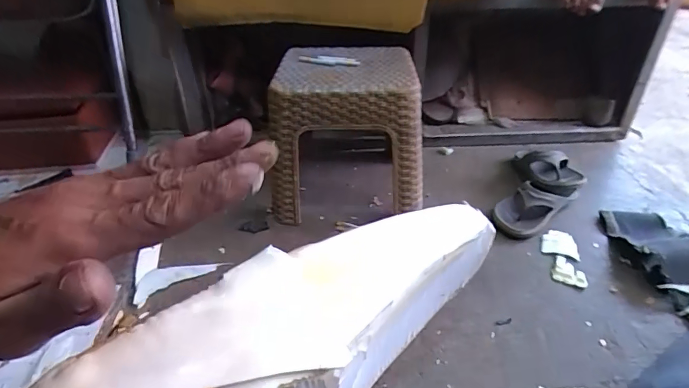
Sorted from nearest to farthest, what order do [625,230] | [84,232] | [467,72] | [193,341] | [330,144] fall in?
[84,232] → [193,341] → [625,230] → [330,144] → [467,72]

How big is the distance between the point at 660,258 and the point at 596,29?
0.633 m

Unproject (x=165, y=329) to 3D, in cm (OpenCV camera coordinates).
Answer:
(-13.5, 10.2, 31.3)

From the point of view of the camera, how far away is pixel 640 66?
1095 mm

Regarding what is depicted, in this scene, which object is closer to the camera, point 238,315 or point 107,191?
point 107,191

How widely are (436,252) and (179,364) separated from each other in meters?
0.267

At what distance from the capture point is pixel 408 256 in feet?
1.363

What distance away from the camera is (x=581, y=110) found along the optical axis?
1223mm

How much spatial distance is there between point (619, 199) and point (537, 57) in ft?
1.522

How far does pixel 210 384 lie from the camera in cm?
29.8

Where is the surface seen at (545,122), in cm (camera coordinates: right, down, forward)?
(60.0, -21.3, 123.1)

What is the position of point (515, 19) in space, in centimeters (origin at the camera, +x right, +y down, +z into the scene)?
(43.6, -44.7, 105.4)

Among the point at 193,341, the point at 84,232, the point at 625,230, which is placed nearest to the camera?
the point at 84,232

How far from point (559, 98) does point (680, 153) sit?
0.603 m

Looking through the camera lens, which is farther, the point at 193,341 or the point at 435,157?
the point at 435,157

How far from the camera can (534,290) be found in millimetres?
746

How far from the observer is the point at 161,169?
21.4cm

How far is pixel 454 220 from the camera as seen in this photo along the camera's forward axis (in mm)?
481

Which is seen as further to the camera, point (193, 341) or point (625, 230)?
point (625, 230)

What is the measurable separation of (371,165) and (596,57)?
685mm

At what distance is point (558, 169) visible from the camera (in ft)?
3.176

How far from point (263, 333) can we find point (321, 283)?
0.067m

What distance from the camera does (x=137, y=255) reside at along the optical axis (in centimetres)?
77.7
